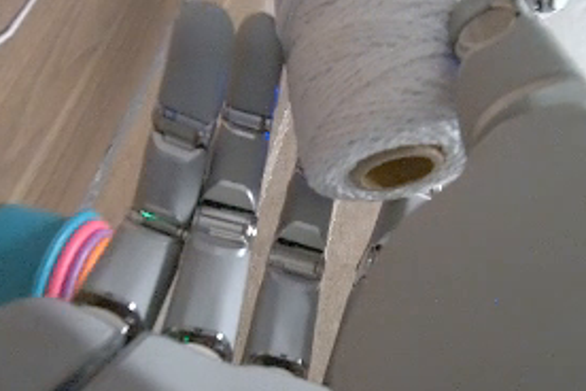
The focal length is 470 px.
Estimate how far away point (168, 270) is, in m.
0.103
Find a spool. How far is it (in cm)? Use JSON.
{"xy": [366, 28], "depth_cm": 11.0}
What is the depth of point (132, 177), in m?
0.417
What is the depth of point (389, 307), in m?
0.069
